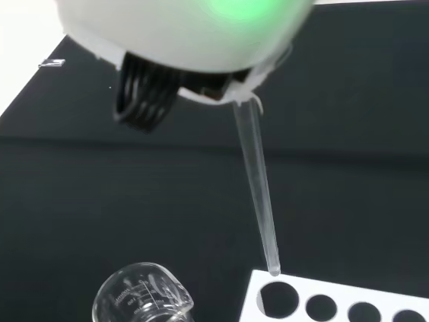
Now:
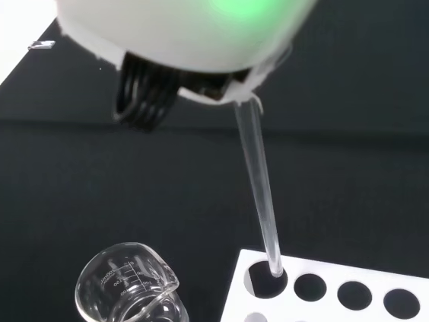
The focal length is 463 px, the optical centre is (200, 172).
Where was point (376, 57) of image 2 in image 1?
[379, 79]
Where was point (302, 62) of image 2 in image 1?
[307, 82]
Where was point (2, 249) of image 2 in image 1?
[15, 266]
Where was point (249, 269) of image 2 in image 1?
[261, 289]
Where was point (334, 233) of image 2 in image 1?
[341, 252]
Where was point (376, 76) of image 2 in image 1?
[380, 97]
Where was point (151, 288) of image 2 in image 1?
[164, 307]
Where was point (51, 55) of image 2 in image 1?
[61, 74]
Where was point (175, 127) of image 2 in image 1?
[184, 146]
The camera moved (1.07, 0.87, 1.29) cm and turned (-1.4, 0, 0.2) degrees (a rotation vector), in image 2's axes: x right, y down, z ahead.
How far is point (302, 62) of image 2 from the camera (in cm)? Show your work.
Match in image 1: (307, 82)
Lens distortion: small
Corrected for the turn = (307, 82) rotated by (1.4, 0, -0.2) degrees = (307, 70)
Shift in y = 70 - 62 = 8 px, too small to triangulate
Depth ~ 62.5 cm
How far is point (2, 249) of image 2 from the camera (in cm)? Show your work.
Match in image 1: (15, 266)
Lens distortion: small
Corrected for the turn = (15, 266) rotated by (1.4, 0, -0.2) degrees = (16, 255)
Shift in x = 16 - 2 = 14 px
Pixels from centre = 16 - 200 = -184 px
Depth = (focal length * move right - pixels from centre * move ahead) / shift = (463 * 1.07 - (-184) * 1.29) / 14 = (495.41 - (-237.36)) / 14 = 732.77 / 14 = 52.3 cm
